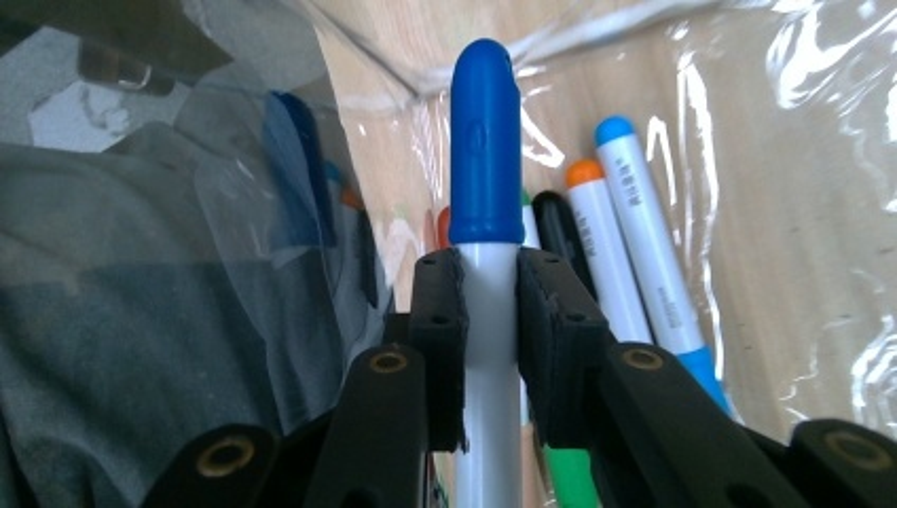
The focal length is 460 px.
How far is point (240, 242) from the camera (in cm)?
26.0
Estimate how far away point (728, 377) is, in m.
0.171
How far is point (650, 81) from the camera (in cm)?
17.7
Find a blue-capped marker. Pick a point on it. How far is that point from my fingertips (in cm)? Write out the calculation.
Where the fingertips would meet: at (484, 280), depth ≈ 11.2 cm
Blue-capped marker: at (665, 295), depth ≈ 16.2 cm
Ahead = object depth - fingertip depth = 16.2 - 11.2 = 5.0 cm
Right of the fingertips ≈ 6.8 cm
Down from the fingertips ≈ 0.8 cm
Straight-line distance = sqrt(ahead^2 + right^2 + down^2) = sqrt(5.0^2 + 6.8^2 + 0.8^2) = 8.5 cm
